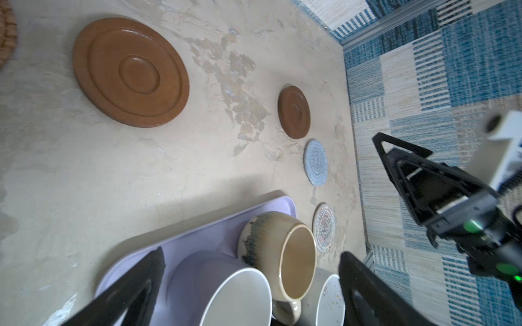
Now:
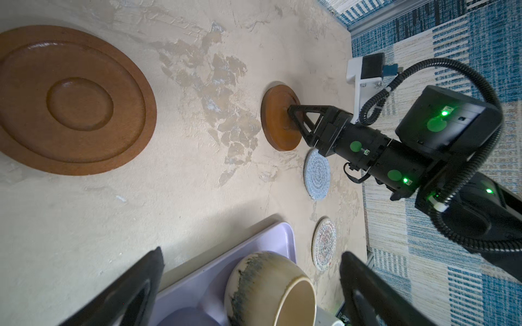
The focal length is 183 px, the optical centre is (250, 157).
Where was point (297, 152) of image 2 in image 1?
[297, 140]
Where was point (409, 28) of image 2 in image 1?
[393, 42]
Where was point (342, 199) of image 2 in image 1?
[340, 191]
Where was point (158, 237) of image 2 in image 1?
[186, 187]
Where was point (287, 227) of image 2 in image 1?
[289, 200]
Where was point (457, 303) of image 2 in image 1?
[454, 293]
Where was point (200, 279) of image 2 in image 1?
[217, 230]
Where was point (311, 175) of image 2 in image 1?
[310, 161]
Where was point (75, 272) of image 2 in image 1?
[128, 199]
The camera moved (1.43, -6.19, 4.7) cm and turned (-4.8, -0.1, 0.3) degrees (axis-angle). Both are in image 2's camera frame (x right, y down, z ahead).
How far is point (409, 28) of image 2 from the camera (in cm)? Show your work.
In image 1: (393, 42)
Lens distortion: small, but non-square pixels can throw off triangulation
Depth by eye ≈ 52.4 cm
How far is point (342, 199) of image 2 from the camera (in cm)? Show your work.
In image 1: (340, 191)
Lens distortion: small
Without the rotation = (340, 191) rotated by (4.8, 0.1, -0.3) degrees = (339, 175)
Parallax in y = 175 - 199 = -24 px
Pixels from centre = 175 - 157 = 18 px
Depth = (focal length * move down - pixels from centre * move ahead) / parallax = (183 * (-6.19) - 18 * 4.7) / (-24) = (-1132.77 - 84.6) / (-24) = -1217.37 / (-24) = 50.7 cm
